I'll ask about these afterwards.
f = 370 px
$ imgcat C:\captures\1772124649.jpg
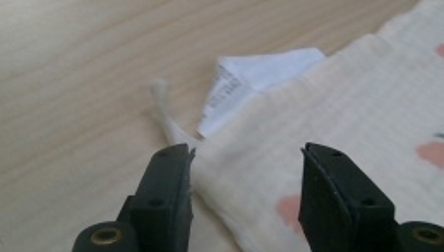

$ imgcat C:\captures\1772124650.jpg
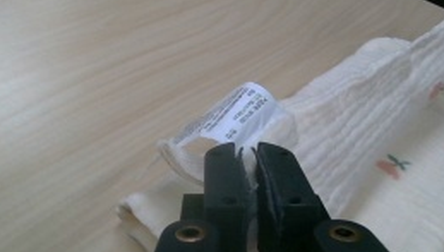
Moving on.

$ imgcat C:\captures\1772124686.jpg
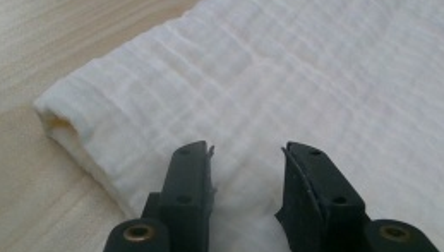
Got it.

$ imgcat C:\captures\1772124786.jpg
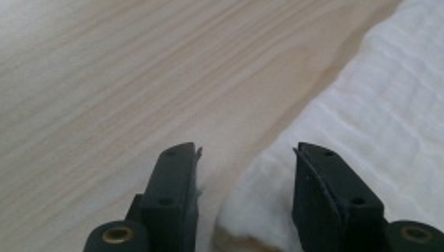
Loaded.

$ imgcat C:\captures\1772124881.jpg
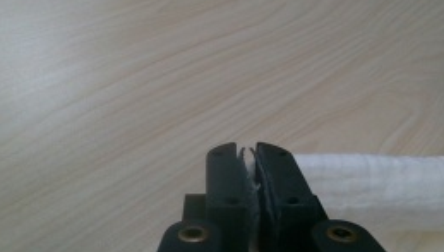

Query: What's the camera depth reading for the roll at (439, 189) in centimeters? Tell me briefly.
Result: It's about 18.3 cm away.
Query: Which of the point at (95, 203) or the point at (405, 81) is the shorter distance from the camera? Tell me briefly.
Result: Going with the point at (95, 203).
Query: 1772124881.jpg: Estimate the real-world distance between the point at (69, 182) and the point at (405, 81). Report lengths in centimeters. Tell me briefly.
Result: Approximately 24.6 cm.
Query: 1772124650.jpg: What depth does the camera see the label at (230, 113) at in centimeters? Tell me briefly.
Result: 14.2 cm, roughly.
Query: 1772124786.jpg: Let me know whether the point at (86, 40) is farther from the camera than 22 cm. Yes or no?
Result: No.
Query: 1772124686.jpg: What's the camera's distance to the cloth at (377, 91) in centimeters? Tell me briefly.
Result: Depth: 14.1 cm.
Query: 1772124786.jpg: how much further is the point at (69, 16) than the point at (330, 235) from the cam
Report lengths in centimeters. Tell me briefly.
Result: About 6.9 cm.
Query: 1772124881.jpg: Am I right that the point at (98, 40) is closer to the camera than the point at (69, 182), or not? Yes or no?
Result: No.
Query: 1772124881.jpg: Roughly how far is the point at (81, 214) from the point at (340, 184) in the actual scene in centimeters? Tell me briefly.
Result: That's roughly 12.3 cm.
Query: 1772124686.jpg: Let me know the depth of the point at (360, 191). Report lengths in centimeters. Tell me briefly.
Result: Roughly 10.2 cm from the viewpoint.
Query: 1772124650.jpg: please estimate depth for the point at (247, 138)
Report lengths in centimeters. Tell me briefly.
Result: About 14.0 cm from the camera.
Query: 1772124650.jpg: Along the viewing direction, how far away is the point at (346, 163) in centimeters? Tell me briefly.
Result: I'd say 18.5 cm.
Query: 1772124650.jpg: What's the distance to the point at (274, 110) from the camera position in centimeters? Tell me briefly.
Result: About 16.1 cm.
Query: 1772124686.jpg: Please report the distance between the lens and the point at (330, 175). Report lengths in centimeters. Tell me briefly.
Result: The camera is 8.1 cm from the point at (330, 175).
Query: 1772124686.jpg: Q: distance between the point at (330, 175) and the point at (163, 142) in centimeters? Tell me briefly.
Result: That's roughly 4.3 cm.
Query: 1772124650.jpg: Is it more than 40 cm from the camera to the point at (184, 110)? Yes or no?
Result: No.
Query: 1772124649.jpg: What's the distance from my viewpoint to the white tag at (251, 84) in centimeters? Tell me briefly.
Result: Somewhere near 16.5 cm.
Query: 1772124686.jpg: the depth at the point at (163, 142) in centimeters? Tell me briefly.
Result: Around 9.7 cm.
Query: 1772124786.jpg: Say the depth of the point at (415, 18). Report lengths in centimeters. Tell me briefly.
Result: It's about 17.7 cm away.
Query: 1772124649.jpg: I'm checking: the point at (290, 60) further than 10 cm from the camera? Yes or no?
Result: Yes.
